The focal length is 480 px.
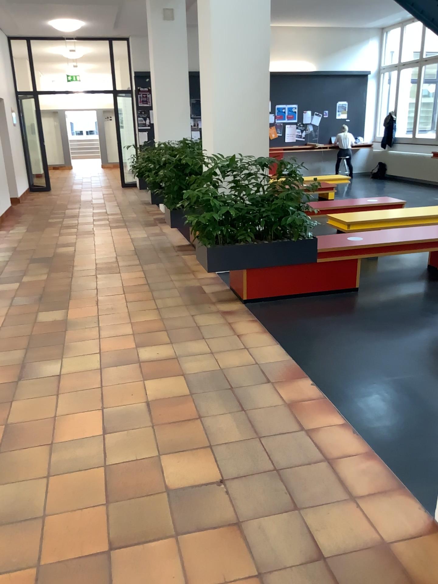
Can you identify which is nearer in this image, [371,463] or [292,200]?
[371,463]

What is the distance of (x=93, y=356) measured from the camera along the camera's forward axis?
3.35 metres

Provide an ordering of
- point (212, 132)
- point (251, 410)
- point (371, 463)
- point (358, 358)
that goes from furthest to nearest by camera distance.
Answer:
point (212, 132) > point (358, 358) > point (251, 410) > point (371, 463)

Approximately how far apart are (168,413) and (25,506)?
86 centimetres

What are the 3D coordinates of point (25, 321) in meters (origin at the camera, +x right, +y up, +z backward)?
(-1.59, -0.30, -3.99)

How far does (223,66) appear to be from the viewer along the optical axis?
15.0ft

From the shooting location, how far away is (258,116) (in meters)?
4.80

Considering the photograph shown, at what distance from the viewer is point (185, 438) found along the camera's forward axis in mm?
2445

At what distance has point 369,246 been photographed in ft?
14.7

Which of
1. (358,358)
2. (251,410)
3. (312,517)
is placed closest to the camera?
(312,517)

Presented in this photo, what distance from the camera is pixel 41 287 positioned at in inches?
188

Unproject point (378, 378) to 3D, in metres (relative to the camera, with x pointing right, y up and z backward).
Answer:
(0.98, -0.57, -2.96)

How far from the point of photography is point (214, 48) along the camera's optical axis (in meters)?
4.52

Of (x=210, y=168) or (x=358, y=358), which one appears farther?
(x=210, y=168)

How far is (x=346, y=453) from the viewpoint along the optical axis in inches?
90.5

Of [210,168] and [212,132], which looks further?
[212,132]

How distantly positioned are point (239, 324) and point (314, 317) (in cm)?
62

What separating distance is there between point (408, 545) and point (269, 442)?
0.77m

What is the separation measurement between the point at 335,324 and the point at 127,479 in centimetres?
218

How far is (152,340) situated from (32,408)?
1.06 m

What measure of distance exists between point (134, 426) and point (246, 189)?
2345 millimetres

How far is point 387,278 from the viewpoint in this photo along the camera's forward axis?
15.8 ft

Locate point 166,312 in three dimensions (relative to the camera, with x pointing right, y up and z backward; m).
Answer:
(-0.43, -0.23, -4.09)
